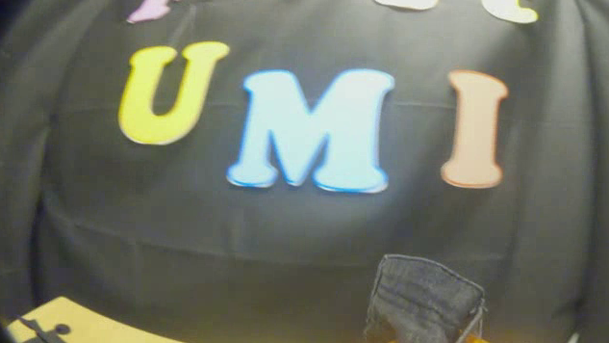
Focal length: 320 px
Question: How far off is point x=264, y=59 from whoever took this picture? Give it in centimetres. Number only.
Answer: 76.7

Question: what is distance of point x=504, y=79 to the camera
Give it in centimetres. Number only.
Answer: 71.5

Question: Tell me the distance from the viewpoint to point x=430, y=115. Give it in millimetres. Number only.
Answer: 710

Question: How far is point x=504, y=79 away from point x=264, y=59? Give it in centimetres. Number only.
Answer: 64.1

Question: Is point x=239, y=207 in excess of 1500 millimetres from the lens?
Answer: no

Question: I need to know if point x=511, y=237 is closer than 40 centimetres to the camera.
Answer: no

